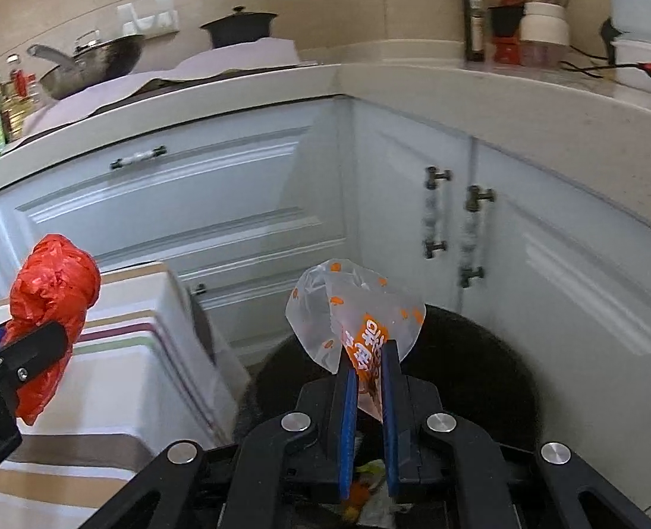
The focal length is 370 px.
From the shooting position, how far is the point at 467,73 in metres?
0.267

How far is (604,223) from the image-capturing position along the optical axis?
0.200 m

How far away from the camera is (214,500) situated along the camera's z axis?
0.214 ft

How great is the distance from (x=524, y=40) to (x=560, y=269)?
60.5 centimetres

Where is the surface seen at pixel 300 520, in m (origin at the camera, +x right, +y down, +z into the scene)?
(-0.024, 0.180, 0.214)

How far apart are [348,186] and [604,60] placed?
64.0cm

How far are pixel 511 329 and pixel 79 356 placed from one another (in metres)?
0.433

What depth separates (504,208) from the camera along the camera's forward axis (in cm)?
31.8

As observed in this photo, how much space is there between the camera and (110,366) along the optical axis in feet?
0.884

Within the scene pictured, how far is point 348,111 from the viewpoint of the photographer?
2.214 ft

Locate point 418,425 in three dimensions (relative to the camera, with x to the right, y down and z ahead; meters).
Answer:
(0.021, 0.039, 0.079)

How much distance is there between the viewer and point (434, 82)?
12.80 inches

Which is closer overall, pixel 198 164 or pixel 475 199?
pixel 475 199

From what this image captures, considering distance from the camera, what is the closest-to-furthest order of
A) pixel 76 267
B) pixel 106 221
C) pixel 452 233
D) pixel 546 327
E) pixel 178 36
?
pixel 76 267 → pixel 546 327 → pixel 452 233 → pixel 106 221 → pixel 178 36

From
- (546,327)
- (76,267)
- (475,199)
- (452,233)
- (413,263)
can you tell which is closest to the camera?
(76,267)

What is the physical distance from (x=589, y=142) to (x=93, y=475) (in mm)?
381

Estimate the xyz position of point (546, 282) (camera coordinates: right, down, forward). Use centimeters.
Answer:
(19.2, 1.6, 27.9)

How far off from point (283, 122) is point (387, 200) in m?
0.251

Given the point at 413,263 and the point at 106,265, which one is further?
the point at 106,265

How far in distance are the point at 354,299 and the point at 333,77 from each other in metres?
0.605

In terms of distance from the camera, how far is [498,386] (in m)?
0.327

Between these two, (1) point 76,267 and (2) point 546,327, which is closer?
(1) point 76,267

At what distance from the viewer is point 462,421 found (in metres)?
0.076
